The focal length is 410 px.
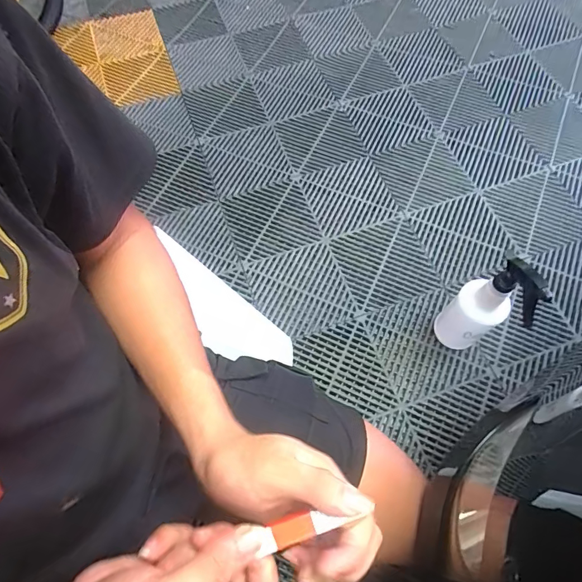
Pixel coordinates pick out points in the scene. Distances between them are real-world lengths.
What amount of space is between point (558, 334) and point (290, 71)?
960 mm

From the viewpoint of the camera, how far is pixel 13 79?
0.687 feet

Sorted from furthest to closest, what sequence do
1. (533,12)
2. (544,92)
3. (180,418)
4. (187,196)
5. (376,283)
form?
(533,12) > (544,92) > (187,196) > (376,283) > (180,418)

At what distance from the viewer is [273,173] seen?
102.0 centimetres

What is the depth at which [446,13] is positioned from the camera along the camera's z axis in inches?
50.58

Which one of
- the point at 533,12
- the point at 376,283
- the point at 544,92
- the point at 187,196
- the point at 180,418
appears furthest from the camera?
the point at 533,12

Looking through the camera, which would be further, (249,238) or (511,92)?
(511,92)

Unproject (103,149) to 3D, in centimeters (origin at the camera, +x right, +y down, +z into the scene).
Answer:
(-14.2, -10.7, 31.3)

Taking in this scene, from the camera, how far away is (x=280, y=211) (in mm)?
982

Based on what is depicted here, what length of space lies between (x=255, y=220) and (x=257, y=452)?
742 millimetres

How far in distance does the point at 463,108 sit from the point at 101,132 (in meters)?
1.063

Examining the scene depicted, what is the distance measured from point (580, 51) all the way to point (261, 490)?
1456 millimetres

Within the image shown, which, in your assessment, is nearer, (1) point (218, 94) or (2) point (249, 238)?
(2) point (249, 238)

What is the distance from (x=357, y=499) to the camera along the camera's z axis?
0.831 feet

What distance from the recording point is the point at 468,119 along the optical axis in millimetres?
1078

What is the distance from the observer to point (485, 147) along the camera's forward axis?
1.039 metres

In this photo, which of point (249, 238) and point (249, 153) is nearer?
point (249, 238)

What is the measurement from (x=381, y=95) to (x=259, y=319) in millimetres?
740

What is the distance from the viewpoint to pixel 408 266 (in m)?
0.912

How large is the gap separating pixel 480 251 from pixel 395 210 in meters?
0.207

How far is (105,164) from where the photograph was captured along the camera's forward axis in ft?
1.046

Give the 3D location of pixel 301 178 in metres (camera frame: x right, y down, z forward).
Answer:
(0.025, -0.276, 1.016)

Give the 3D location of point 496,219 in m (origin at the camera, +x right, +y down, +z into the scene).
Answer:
(0.474, -0.164, 0.953)
